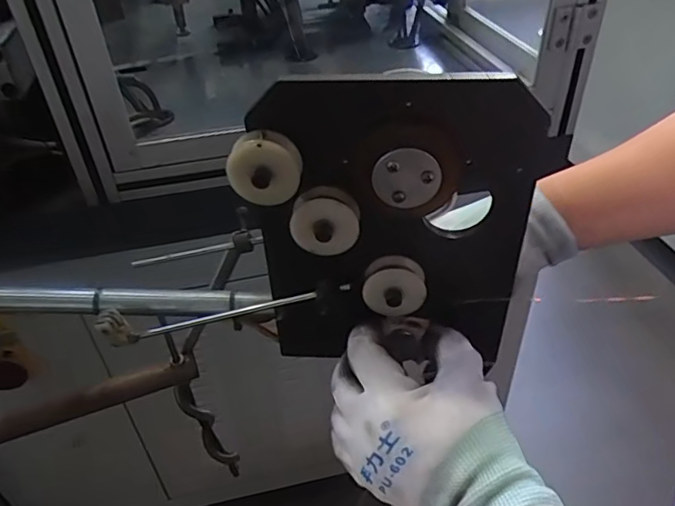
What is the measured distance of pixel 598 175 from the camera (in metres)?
0.376

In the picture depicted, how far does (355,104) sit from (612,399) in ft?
4.809

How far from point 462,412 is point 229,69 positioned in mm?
967

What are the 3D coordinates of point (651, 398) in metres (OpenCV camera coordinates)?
(0.837, 0.388, 1.464)

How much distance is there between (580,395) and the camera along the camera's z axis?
145.7cm

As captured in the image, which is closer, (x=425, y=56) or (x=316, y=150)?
(x=316, y=150)

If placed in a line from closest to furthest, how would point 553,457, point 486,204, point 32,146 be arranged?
point 486,204 → point 32,146 → point 553,457

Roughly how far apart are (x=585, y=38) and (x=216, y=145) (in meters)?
0.461

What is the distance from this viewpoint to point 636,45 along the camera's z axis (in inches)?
57.59

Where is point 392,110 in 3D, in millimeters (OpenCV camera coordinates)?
(27, -71, 275)

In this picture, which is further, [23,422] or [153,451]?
[153,451]

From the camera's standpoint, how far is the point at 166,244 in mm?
723

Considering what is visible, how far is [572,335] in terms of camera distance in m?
1.447

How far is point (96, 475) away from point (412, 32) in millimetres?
1016

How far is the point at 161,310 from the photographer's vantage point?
41.3 cm

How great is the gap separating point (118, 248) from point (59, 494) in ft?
1.714

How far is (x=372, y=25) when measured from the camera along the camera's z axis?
1.224 metres

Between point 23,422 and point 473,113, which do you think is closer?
point 473,113

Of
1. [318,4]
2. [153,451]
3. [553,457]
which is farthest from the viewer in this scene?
[553,457]

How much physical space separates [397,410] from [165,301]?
204mm

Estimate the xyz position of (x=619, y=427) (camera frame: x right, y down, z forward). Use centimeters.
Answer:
(74.9, 46.4, 145.7)

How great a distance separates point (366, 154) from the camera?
0.294m

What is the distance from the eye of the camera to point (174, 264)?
2.494 ft
